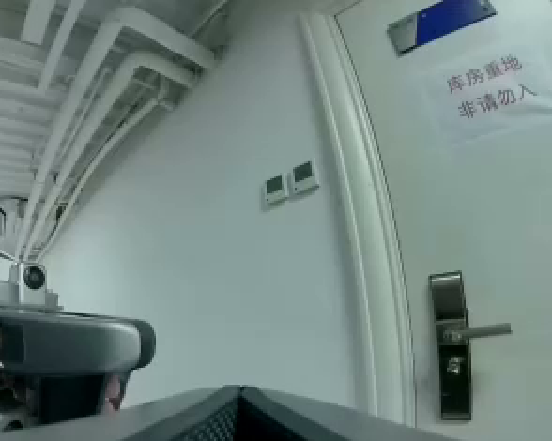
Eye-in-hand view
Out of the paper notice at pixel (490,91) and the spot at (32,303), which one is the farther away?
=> paper notice at pixel (490,91)
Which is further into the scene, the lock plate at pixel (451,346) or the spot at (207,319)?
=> spot at (207,319)
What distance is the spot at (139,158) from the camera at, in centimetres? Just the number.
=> 165.7
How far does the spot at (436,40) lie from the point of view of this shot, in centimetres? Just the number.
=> 65.0
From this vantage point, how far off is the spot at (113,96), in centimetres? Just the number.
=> 129.2
